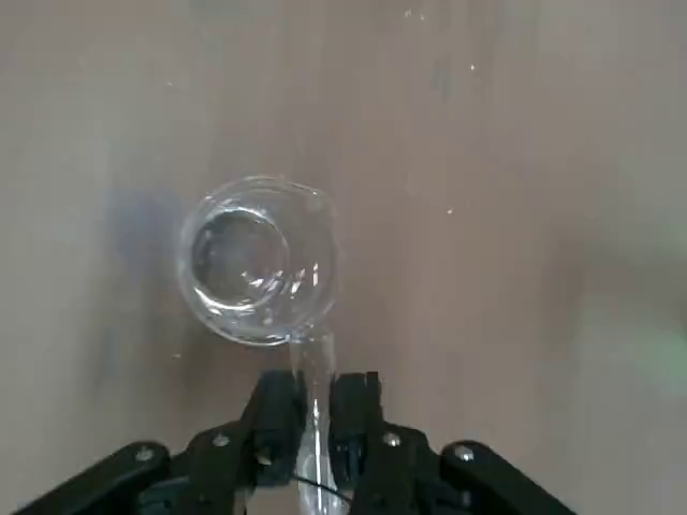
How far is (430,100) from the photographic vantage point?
0.34 m

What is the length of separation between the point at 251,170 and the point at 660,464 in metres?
0.54

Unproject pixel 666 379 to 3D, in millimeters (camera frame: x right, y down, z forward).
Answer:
(358, 132, 462)

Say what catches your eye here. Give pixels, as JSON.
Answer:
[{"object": "glass beaker", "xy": [258, 261]}, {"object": "clear test tube", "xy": [318, 358]}]

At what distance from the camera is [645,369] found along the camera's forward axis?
0.45 meters

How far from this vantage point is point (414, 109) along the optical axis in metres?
0.33

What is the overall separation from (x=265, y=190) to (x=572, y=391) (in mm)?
351

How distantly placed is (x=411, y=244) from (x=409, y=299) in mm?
45

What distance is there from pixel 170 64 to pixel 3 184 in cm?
11.9

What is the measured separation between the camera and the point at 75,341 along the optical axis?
0.25 m

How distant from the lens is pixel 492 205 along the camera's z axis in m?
0.36

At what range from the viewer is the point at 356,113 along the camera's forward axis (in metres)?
0.31

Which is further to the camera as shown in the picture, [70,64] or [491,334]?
[491,334]

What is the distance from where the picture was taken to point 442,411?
34.7 cm

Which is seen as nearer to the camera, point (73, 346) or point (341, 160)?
point (73, 346)

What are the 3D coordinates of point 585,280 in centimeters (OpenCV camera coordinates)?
(23.7, 1.9, 41.0)

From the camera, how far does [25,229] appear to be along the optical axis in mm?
235

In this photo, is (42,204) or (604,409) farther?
(604,409)
